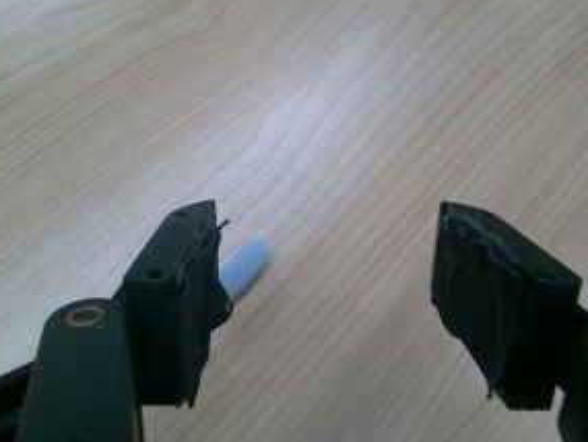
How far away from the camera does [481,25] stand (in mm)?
213

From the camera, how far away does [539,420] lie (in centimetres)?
16.7

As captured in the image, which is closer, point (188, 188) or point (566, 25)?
point (188, 188)

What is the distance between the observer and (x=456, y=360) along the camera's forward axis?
0.168 m

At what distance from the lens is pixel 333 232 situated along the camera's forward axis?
17.5cm

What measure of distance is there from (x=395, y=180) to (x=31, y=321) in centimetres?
14.5

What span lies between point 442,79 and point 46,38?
16.7 centimetres

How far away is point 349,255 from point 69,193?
0.108 metres

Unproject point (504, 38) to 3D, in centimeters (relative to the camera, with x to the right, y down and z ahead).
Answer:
(9.9, -8.6, 21.3)

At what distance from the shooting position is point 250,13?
196mm

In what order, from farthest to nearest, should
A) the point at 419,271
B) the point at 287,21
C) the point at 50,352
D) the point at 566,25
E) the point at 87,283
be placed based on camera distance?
the point at 566,25
the point at 287,21
the point at 419,271
the point at 87,283
the point at 50,352

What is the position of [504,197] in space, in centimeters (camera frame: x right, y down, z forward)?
(8.9, -1.0, 19.1)

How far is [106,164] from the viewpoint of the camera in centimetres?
16.8

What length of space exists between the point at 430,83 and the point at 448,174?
4.3cm

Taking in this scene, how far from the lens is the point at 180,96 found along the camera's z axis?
0.180 metres

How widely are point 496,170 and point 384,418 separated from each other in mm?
112

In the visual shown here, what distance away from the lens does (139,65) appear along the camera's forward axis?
0.181 meters

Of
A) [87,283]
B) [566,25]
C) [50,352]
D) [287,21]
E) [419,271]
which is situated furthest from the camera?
[566,25]

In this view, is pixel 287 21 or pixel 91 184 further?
pixel 287 21

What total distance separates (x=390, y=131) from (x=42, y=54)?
144 mm

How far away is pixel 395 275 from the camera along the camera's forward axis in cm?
17.4

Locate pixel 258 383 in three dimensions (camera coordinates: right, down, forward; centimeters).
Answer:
(-1.2, 5.7, 15.6)

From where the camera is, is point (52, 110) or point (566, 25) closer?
point (52, 110)
